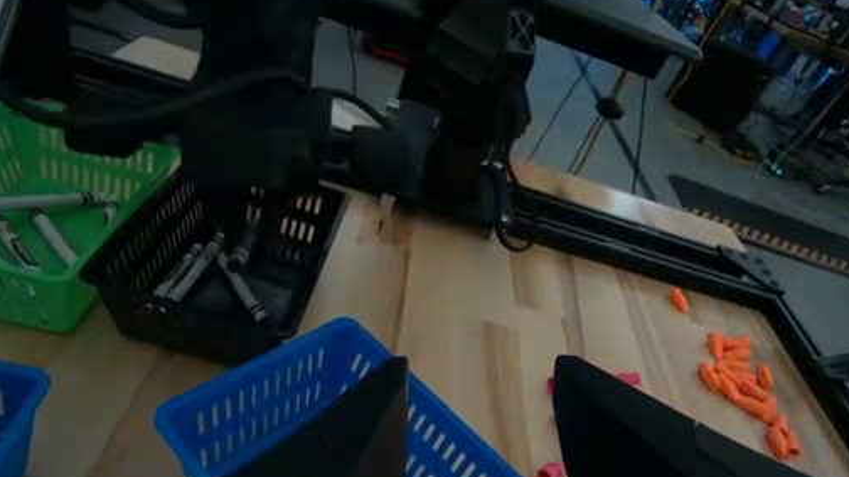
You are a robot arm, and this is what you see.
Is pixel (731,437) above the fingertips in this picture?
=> no
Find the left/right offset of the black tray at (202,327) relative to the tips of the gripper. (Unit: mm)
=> left: 132
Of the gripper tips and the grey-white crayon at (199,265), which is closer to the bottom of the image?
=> the gripper tips
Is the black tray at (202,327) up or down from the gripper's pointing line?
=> down
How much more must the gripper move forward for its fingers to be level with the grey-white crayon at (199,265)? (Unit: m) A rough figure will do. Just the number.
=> 0.25
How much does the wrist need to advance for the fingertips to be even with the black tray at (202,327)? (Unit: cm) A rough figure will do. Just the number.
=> 17
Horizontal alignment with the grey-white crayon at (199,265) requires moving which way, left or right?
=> left
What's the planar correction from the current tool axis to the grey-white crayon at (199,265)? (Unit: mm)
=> left: 165 / down: 60
